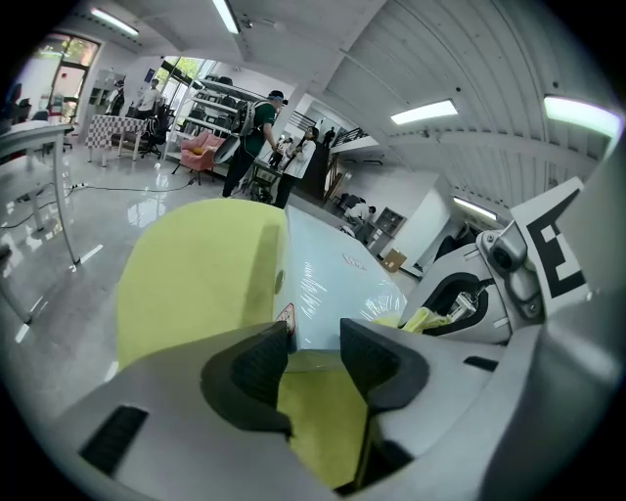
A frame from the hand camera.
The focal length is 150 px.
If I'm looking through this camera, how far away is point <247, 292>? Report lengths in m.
0.165m
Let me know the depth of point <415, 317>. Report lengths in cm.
10.5cm
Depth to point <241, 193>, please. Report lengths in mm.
2569mm
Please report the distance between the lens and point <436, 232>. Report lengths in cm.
365.6cm
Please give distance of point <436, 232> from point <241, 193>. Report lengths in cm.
523.0cm
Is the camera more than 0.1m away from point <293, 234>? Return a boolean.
True
